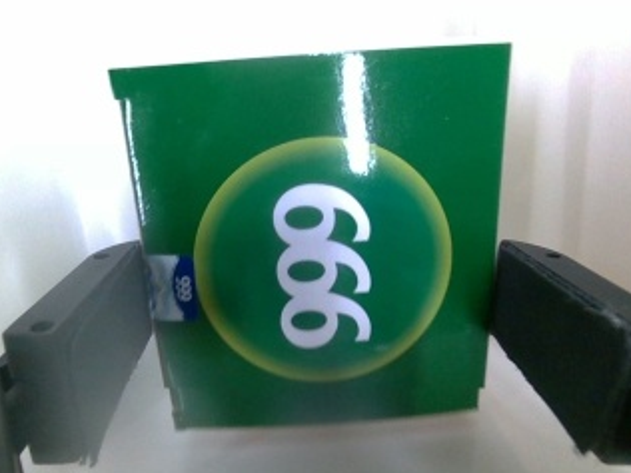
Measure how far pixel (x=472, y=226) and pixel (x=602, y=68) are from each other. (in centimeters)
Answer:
12.3 centimeters
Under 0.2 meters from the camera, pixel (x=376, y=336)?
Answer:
yes
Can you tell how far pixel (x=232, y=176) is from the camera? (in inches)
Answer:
3.1 inches
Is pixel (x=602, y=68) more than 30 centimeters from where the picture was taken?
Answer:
no
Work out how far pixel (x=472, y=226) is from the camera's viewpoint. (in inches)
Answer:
3.3 inches
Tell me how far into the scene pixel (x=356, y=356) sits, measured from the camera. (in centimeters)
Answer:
8.9 centimeters
